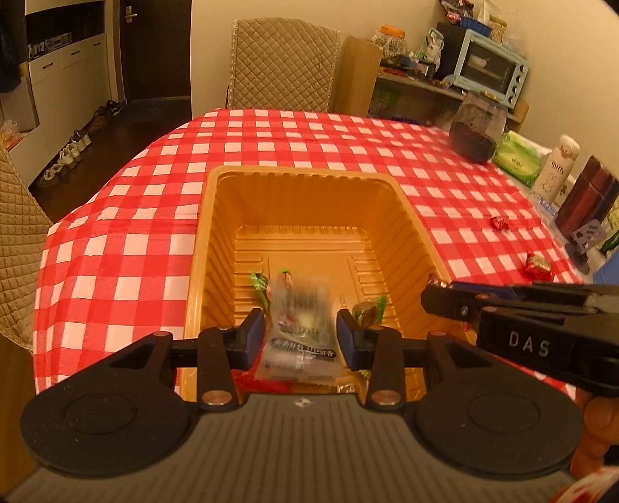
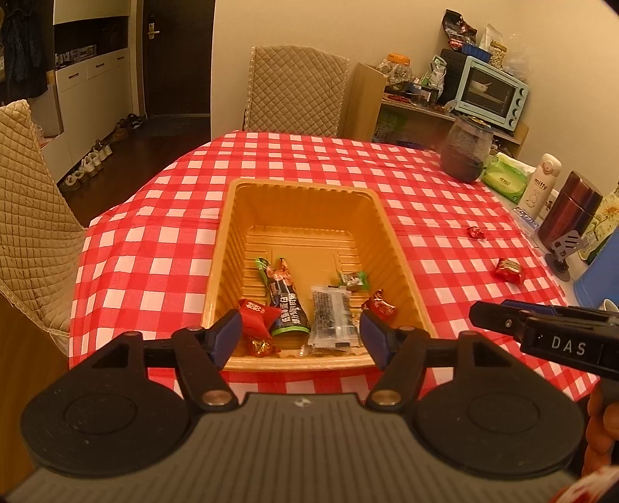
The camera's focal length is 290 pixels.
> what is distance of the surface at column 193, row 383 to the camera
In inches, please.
About 2.6 inches from the camera.
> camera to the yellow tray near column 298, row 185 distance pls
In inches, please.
I'd estimate 16.1 inches.
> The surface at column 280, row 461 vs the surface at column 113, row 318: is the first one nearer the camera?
yes
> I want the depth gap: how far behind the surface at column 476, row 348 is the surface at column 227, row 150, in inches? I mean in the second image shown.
It's 21.1 inches deeper.
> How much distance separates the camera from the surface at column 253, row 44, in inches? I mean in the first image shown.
Its depth is about 36.3 inches.
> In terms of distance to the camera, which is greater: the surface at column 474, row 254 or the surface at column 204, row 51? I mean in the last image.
That's the surface at column 204, row 51.
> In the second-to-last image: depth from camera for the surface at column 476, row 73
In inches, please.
Its depth is about 39.5 inches.
